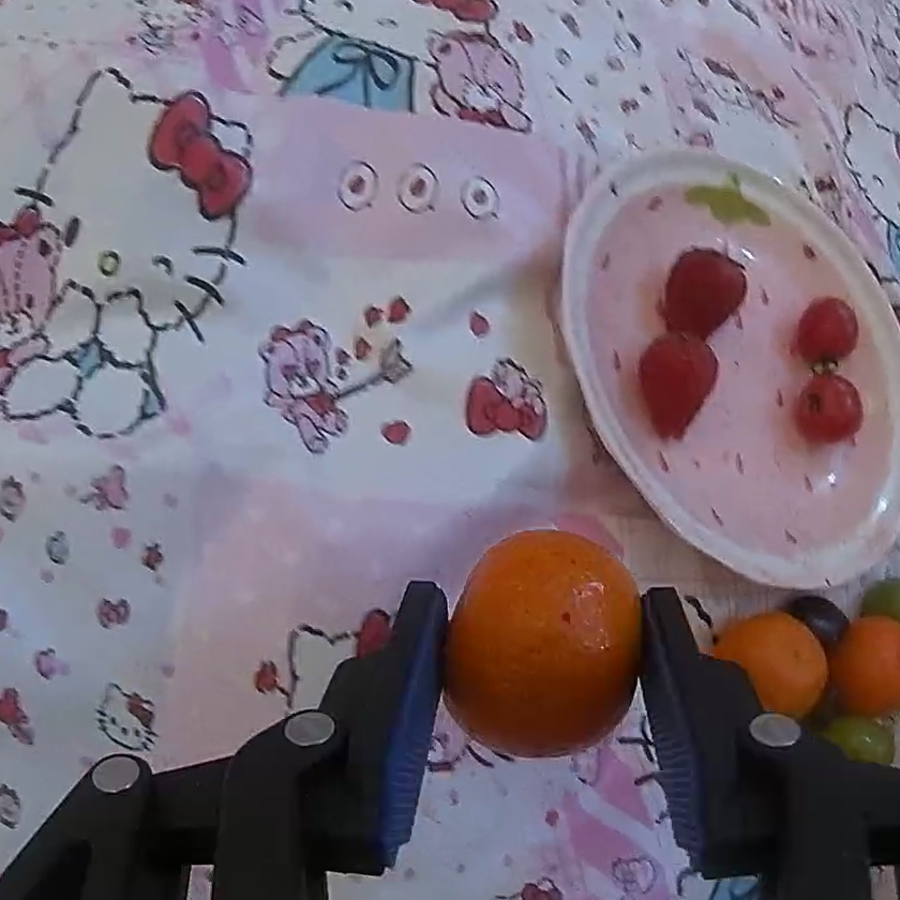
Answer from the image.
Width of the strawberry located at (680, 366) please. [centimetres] 3 cm
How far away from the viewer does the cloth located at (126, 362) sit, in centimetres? 17 cm
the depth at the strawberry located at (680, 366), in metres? 0.24 m
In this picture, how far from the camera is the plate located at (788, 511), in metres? 0.27 m
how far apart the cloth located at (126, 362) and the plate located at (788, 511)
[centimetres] 26 cm
